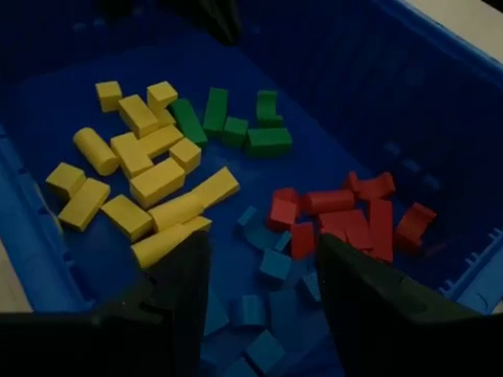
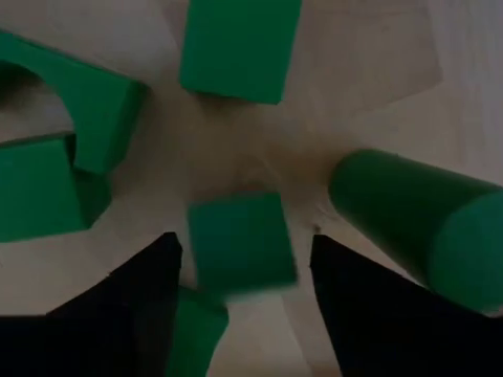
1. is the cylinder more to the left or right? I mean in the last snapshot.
Right
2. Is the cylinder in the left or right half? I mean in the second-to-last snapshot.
Left
